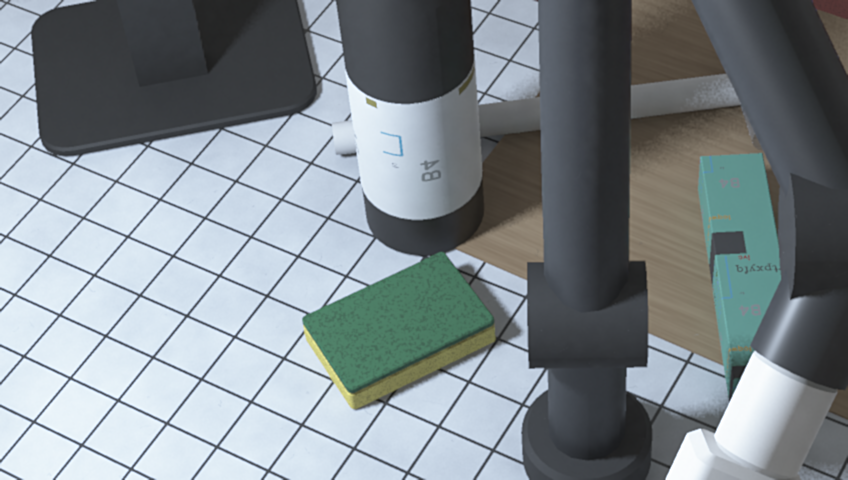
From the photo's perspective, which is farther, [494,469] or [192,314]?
[192,314]

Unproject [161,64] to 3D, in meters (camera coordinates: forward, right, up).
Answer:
(1.410, -0.206, 0.138)

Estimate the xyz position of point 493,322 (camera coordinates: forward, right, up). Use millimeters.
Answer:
(1229, 48, -57)

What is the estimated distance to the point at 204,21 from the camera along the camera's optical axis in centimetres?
146.9

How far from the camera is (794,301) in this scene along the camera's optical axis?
82.7cm

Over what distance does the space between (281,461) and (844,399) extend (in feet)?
1.236

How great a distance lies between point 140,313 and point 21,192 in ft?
0.531

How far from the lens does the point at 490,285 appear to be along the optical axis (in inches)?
50.40

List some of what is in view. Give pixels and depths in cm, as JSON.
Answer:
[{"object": "sponge", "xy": [398, 329], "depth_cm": 122.8}]

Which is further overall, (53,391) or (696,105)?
(696,105)

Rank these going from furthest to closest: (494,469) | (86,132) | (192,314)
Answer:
(86,132) > (192,314) > (494,469)

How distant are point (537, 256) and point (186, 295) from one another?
0.254 m

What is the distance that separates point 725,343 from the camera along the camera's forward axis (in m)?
1.199

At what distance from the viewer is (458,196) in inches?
49.78

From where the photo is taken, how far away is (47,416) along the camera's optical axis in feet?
4.041

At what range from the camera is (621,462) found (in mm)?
1134

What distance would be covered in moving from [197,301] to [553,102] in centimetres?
41.9

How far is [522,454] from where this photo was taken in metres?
1.171
